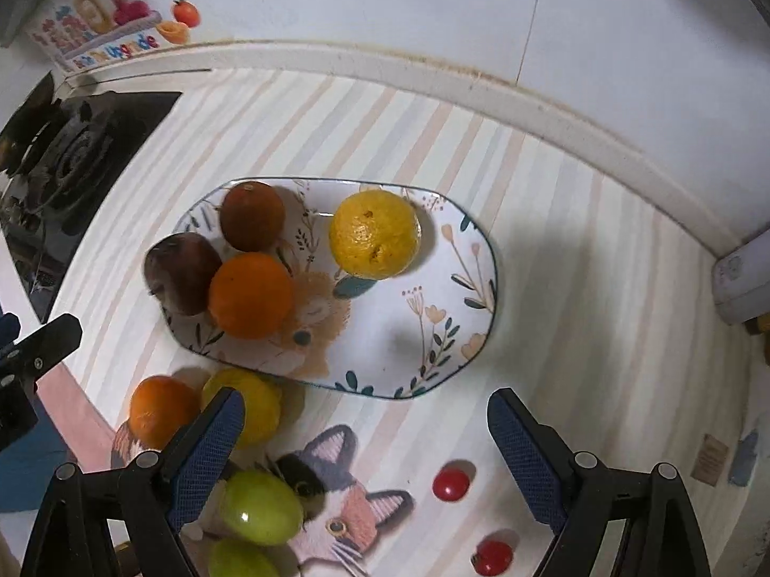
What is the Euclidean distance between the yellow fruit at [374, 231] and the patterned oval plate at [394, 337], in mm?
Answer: 80
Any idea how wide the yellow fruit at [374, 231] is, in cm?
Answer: 5.8
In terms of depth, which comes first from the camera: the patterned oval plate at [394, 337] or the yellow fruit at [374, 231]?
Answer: yellow fruit
